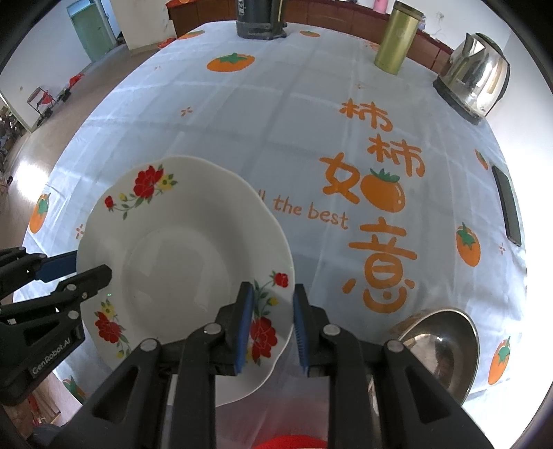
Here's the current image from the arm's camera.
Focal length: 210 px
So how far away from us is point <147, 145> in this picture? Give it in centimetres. around 22 centimetres
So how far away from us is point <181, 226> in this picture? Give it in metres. around 0.15 metres
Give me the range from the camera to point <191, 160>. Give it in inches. around 5 inches
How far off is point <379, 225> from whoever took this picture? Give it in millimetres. around 190 millimetres
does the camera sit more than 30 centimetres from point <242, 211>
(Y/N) N
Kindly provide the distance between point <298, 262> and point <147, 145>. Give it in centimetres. around 24 centimetres
